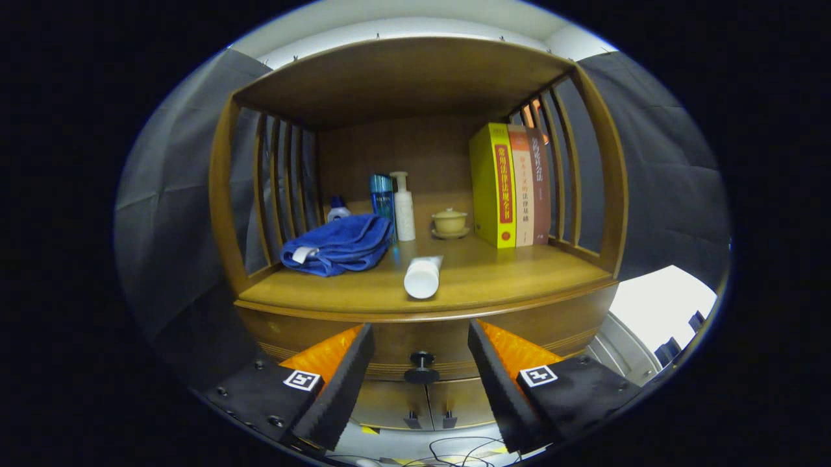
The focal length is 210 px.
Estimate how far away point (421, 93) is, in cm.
37.6
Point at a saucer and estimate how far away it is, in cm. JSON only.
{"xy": [450, 236], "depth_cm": 51.8}
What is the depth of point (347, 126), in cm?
52.5
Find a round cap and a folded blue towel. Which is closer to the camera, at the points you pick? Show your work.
Round cap: pixel (422, 275), depth: about 23.8 cm
Folded blue towel: pixel (338, 245), depth: about 34.4 cm
Comparison: 23.8 < 34.4
Closer: round cap
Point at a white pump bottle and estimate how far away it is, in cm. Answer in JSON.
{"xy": [403, 206], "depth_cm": 53.5}
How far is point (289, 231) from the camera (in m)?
0.42
